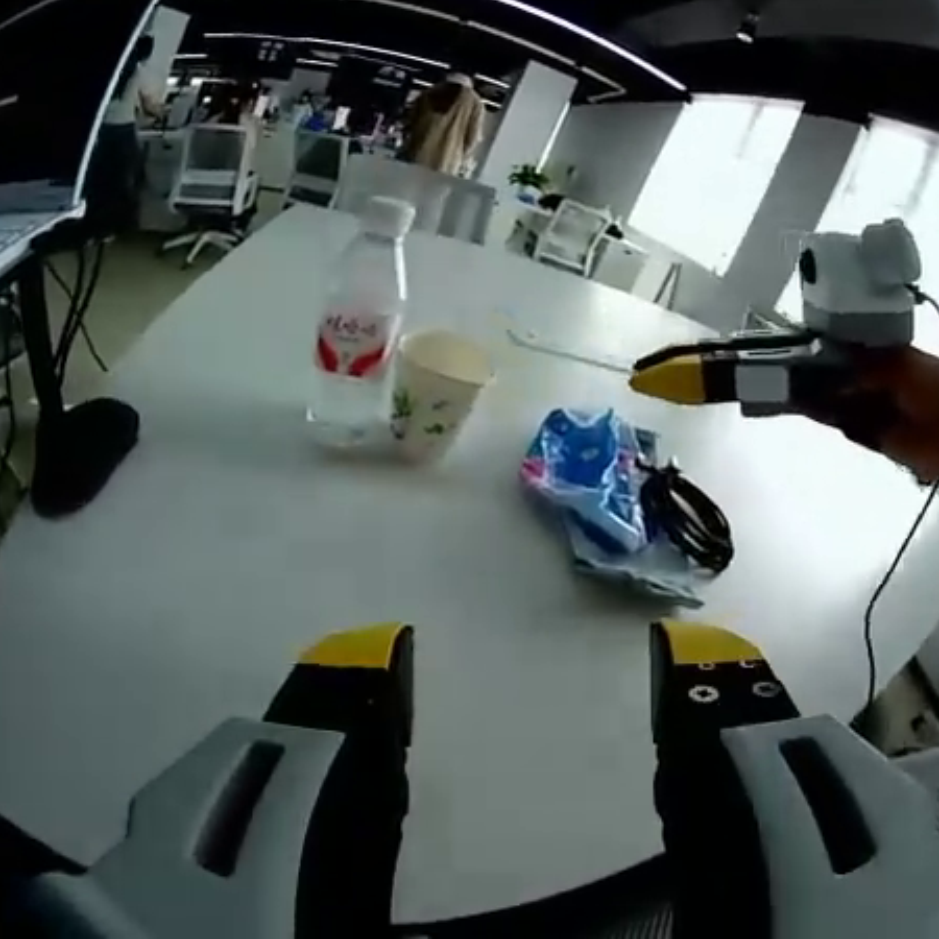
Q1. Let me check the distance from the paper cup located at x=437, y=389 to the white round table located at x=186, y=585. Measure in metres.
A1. About 0.197 metres, straight-line.

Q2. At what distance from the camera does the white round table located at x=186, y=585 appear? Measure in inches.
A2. Maybe 6.6 inches.

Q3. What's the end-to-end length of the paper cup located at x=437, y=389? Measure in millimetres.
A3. I'd guess 93 millimetres.

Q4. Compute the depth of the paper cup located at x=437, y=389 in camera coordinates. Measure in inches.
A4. I'd estimate 11.1 inches.

